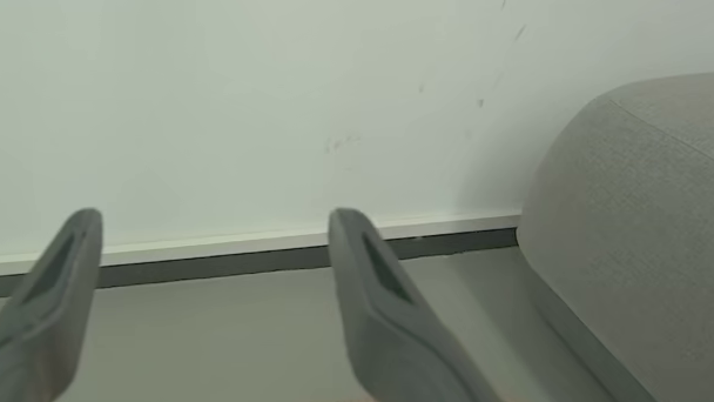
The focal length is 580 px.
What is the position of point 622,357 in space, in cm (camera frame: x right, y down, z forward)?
(26.5, 16.0, 65.0)

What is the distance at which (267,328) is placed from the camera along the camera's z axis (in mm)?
743

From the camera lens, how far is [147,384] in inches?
24.89

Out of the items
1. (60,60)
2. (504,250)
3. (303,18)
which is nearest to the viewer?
(60,60)

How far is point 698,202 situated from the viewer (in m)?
0.586

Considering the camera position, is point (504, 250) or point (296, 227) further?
point (504, 250)

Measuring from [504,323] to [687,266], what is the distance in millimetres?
285

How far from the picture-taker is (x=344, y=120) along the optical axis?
2.465ft

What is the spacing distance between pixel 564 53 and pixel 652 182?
0.873ft

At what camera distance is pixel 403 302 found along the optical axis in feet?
0.310

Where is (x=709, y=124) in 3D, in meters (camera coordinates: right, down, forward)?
(0.326, -0.073, 0.621)

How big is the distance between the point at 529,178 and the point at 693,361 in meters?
0.380

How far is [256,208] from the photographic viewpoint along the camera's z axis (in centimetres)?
77.2

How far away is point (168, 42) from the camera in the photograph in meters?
0.616

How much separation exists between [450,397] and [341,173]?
0.716 m

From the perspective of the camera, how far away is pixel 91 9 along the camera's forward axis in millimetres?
565

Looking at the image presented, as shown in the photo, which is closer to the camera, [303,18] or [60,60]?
[60,60]

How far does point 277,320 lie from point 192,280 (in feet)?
0.459

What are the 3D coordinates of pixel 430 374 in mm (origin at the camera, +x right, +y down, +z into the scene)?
(10, 24, 83)

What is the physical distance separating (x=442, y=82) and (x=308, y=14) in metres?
0.207

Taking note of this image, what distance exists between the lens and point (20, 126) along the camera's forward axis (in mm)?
593

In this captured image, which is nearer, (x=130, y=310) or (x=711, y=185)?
(x=711, y=185)

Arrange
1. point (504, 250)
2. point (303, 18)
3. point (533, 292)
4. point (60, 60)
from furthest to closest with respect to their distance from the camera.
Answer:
point (504, 250) → point (533, 292) → point (303, 18) → point (60, 60)
